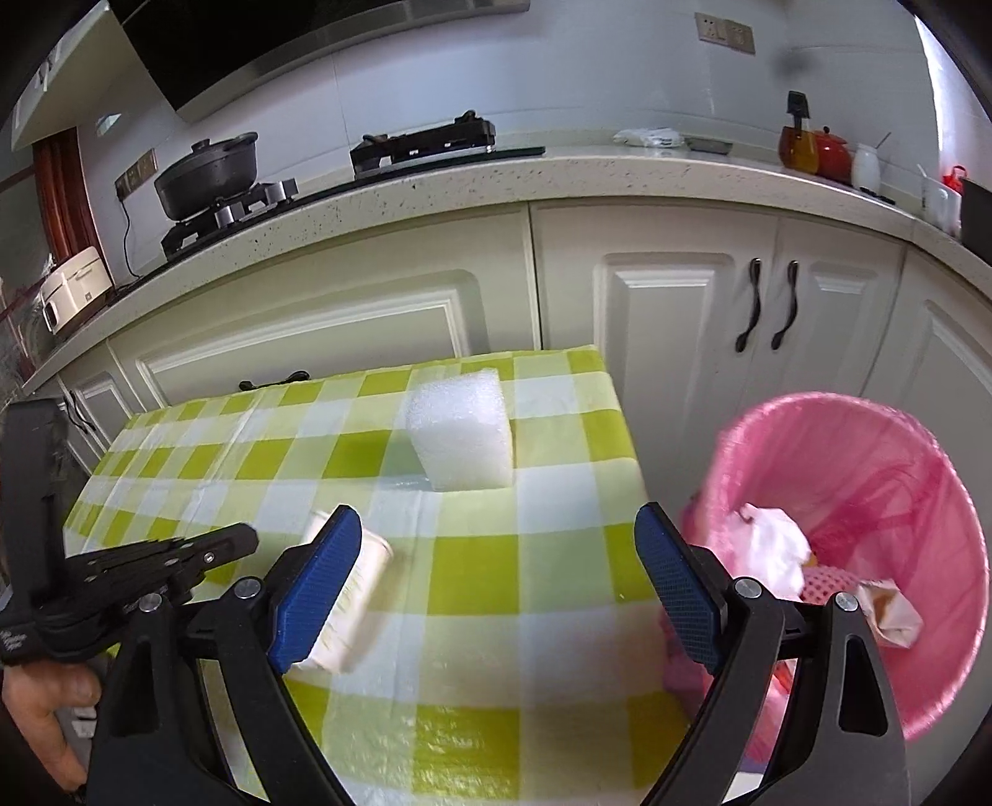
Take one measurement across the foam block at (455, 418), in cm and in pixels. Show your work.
True span ≈ 8.1 cm
Endpoints: (447, 379), (472, 489)
Span in pixels = sqrt((472 - 447)^2 + (489 - 379)^2) = 113 px
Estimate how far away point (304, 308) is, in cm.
40.0
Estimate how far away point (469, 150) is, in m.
0.44
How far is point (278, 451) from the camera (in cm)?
33.9
